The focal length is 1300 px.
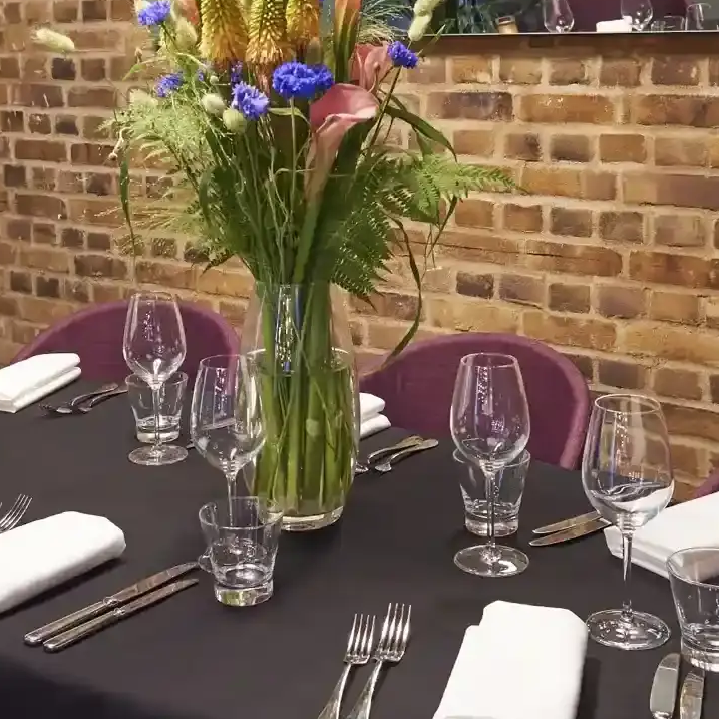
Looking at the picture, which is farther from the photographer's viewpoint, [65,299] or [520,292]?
[65,299]

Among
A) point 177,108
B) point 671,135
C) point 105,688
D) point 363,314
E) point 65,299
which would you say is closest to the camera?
point 105,688

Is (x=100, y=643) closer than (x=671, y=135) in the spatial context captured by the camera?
Yes

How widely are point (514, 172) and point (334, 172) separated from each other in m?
1.37

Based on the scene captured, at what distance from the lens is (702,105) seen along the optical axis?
2.50 metres

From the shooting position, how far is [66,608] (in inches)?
54.2

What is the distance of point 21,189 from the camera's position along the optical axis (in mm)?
3743

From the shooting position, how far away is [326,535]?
1.56 m

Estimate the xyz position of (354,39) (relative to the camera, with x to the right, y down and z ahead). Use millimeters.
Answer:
(-6, -368, 1476)

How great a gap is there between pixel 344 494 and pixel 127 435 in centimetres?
49

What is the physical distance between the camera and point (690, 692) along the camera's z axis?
1.19 metres

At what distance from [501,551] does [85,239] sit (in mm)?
2353

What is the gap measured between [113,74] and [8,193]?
23.4 inches

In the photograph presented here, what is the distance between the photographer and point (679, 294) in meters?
2.61

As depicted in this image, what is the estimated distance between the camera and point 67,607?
138 centimetres

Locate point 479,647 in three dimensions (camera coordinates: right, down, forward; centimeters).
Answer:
(11, 26, 122)

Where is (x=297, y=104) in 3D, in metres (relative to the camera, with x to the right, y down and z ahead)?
(-0.07, -0.28, 1.44)

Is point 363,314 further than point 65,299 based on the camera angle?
No

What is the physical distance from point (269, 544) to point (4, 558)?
0.94ft

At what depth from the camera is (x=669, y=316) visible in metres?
2.63

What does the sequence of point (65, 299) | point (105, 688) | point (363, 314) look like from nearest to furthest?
point (105, 688)
point (363, 314)
point (65, 299)

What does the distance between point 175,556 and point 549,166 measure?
1509 millimetres

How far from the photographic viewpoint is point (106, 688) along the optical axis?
3.97ft
